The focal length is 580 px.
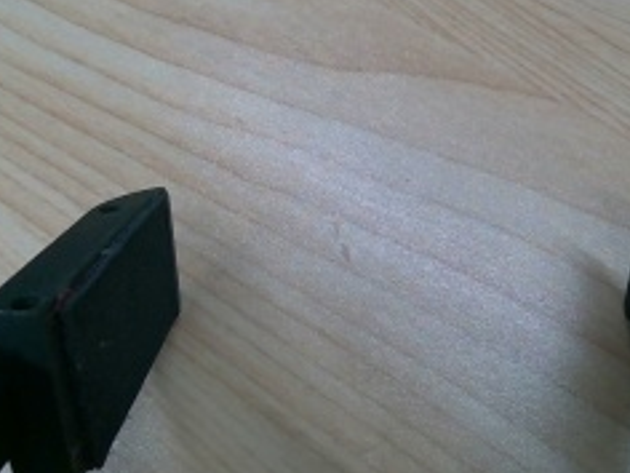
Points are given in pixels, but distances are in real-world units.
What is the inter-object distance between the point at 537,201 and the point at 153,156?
75 mm

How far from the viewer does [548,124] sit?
0.373ft

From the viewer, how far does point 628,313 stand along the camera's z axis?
96 mm

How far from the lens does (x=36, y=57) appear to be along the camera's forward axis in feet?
0.418

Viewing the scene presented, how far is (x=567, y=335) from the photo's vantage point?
9.7 centimetres

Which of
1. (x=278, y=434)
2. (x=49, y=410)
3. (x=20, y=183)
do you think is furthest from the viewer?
(x=20, y=183)

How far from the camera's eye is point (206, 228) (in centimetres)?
10.9

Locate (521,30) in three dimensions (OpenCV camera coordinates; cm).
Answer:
(4.6, -4.6, 12.3)

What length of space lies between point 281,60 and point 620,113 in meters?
0.072

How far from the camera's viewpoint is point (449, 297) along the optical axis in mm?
101

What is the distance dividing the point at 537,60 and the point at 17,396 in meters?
0.112

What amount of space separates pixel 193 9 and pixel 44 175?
0.049 meters

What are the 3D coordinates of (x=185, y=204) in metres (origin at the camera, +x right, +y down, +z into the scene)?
(-0.024, -0.006, 0.111)

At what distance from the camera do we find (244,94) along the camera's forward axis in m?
0.120

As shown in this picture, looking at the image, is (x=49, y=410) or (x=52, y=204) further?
(x=52, y=204)

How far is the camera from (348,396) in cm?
9.6

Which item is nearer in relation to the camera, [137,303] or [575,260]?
[137,303]

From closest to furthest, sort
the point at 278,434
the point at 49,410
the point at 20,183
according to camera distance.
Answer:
1. the point at 49,410
2. the point at 278,434
3. the point at 20,183

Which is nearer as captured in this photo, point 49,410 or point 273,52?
point 49,410

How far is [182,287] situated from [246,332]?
1.4cm

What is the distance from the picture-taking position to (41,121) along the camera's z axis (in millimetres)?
121

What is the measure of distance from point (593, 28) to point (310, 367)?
0.315ft

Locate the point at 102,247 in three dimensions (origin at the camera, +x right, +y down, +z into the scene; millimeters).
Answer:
(-25, 1, 72)
